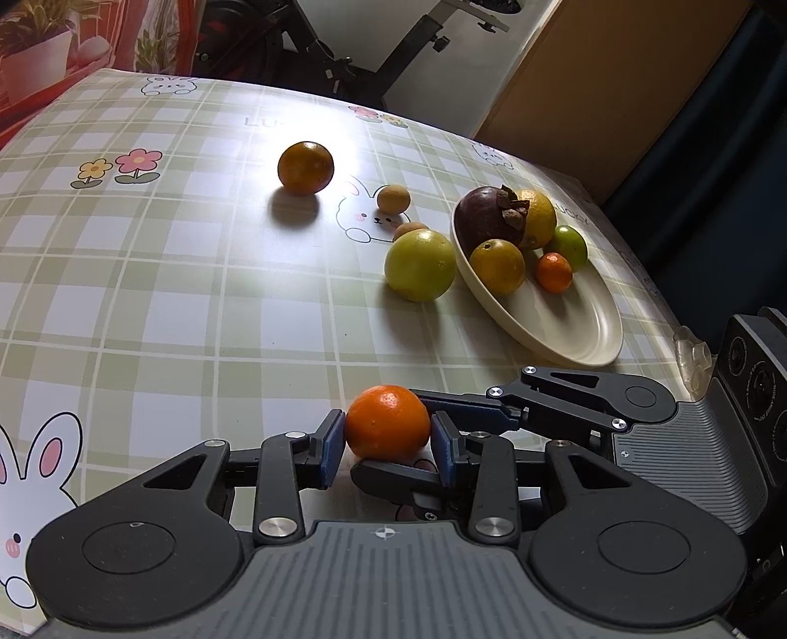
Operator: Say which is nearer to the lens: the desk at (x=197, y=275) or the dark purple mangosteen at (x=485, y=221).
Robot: The desk
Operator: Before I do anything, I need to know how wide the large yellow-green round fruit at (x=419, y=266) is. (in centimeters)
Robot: 4.5 centimeters
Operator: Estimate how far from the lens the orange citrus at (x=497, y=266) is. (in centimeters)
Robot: 25.1 centimeters
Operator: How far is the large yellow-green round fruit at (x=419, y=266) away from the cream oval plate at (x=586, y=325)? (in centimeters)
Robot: 19.1 centimeters
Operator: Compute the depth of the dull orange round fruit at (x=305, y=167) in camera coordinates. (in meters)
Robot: 0.243 meters
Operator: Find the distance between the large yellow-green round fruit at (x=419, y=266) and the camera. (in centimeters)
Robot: 22.1 centimeters
